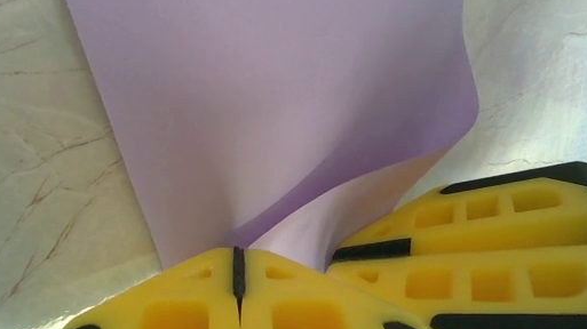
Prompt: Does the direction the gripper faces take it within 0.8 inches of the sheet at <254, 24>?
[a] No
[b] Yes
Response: a

